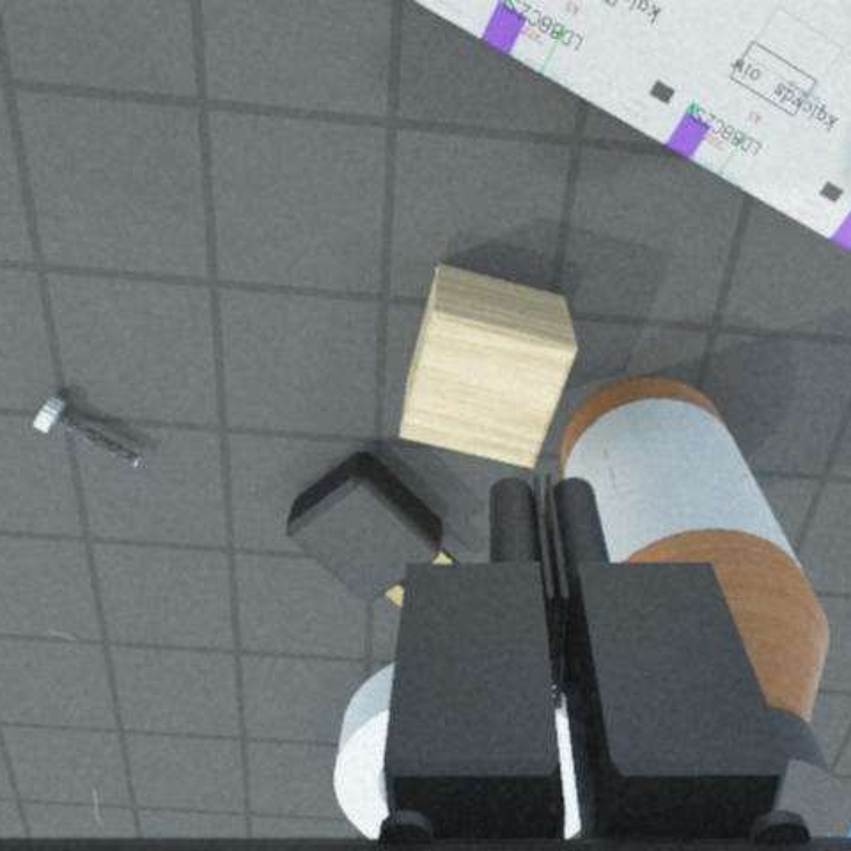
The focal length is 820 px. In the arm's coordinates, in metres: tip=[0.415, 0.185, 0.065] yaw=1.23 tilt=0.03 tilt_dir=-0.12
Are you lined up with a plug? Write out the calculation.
Plug: pixel (366, 527)
Going straight down, the gripper lands at: (508, 263)
Gap right in the picture ≈ -0.048 m
Gap up in the picture ≈ -0.084 m
Picture right, in the arm's axes = (cos(yaw), sin(yaw)) = (cos(1.23), sin(1.23)) = (0.334, 0.942)
Picture up, in the arm's axes = (-sin(yaw), cos(yaw)) = (-0.942, 0.334)
Move = gap right · picture right + gap up · picture up = -0.048 · (0.334, 0.942) + (-0.084) · (-0.942, 0.334) = (0.063, -0.073) m
Goal = tip + move = (0.415, 0.185) + (0.063, -0.073) = (0.478, 0.112) m
Distance to move = √(0.063² + (-0.073)²) = 0.096 m
Lined up (within 0.02 m)? 0.096 ≥ 0.02, so no
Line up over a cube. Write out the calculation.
Cube: pixel (488, 367)
Going straight down, the gripper lands at: (508, 263)
Gap right in the picture ≈ -0.007 m
Gap up in the picture ≈ -0.015 m
Picture right, in the arm's axes = (cos(yaw), sin(yaw)) = (cos(1.23), sin(1.23)) = (0.334, 0.942)
Picture up, in the arm's axes = (-sin(yaw), cos(yaw)) = (-0.942, 0.334)
Move = gap right · picture right + gap up · picture up = -0.007 · (0.334, 0.942) + (-0.015) · (-0.942, 0.334) = (0.012, -0.012) m
Goal = tip + move = (0.415, 0.185) + (0.012, -0.012) = (0.427, 0.173) m
Distance to move = √(0.012² + (-0.012)²) = 0.017 m
Lined up to begin with (within 0.02 m)? 0.017 < 0.02, so yes
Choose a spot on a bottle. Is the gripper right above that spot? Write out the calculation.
Bottle: pixel (720, 518)
Going straight down, the gripper lands at: (508, 263)
Gap right in the picture ≈ 0.050 m
Gap up in the picture ≈ -0.040 m
Picture right, in the arm's axes = (cos(yaw), sin(yaw)) = (cos(1.23), sin(1.23)) = (0.334, 0.942)
Picture up, in the arm's axes = (-sin(yaw), cos(yaw)) = (-0.942, 0.334)
Move = gap right · picture right + gap up · picture up = 0.050 · (0.334, 0.942) + (-0.040) · (-0.942, 0.334) = (0.054, 0.034) m
Goal = tip + move = (0.415, 0.185) + (0.054, 0.034) = (0.469, 0.219) m
Distance to move = √(0.054² + 0.034²) = 0.064 m
Lined up (within 0.02 m)? 0.064 ≥ 0.02, so no
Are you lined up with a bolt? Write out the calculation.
Bolt: pixel (77, 428)
Going straight down, the gripper lands at: (508, 263)
Gap right in the picture ≈ -0.144 m
Gap up in the picture ≈ -0.053 m
Picture right, in the arm's axes = (cos(yaw), sin(yaw)) = (cos(1.23), sin(1.23)) = (0.334, 0.942)
Picture up, in the arm's axes = (-sin(yaw), cos(yaw)) = (-0.942, 0.334)
Move = gap right · picture right + gap up · picture up = -0.144 · (0.334, 0.942) + (-0.053) · (-0.942, 0.334) = (0.002, -0.153) m
Goal = tip + move = (0.415, 0.185) + (0.002, -0.153) = (0.417, 0.032) m
Distance to move = √(0.002² + (-0.153)²) = 0.153 m
Lined up (within 0.02 m)? 0.153 ≥ 0.02, so no
